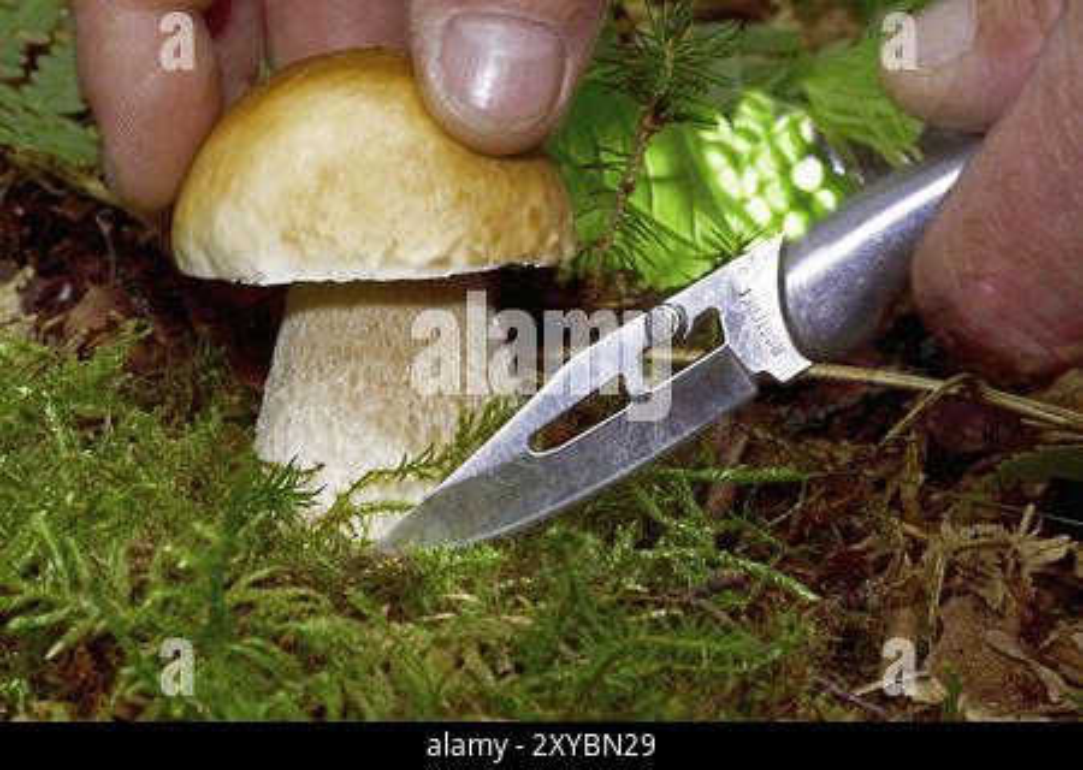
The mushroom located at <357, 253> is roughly 2 in across.
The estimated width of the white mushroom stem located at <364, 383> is 1 in.
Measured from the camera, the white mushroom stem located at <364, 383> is 9 in away.
